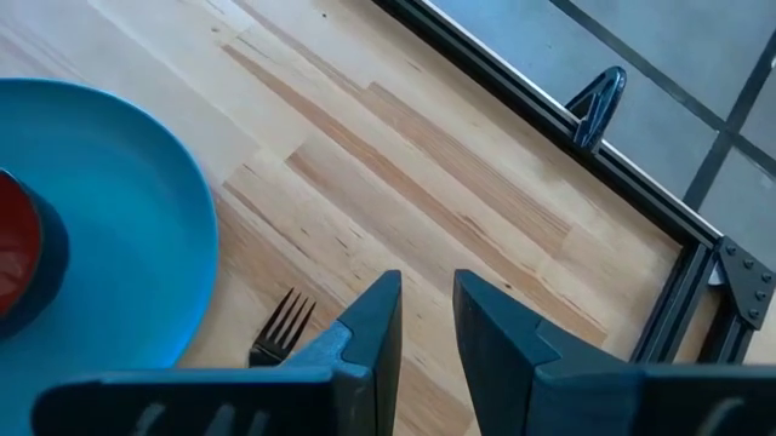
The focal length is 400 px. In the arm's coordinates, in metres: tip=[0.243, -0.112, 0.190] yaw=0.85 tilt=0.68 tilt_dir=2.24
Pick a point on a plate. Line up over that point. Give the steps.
Plate: at (87, 149)
Going straight down, the gripper lands at: (368, 322)
Offset right in the picture: about -0.225 m
Offset up in the picture: about 0.127 m
Picture right, in the arm's axes = (cos(yaw), sin(yaw)) = (cos(0.85), sin(0.85)) = (0.660, 0.751)
Picture up, in the arm's axes = (-sin(yaw), cos(yaw)) = (-0.751, 0.660)
Move = offset right * picture right + offset up * picture up = -0.225 * (0.660, 0.751) + 0.127 * (-0.751, 0.660) = (-0.244, -0.085) m
Target = tip + move = (0.243, -0.112) + (-0.244, -0.085) = (-0.001, -0.197) m
Distance to move = sqrt((-0.244)^2 + (-0.085)^2) = 0.258 m
Lined up before the move (within 0.02 m)? 0.258 >= 0.02, so no
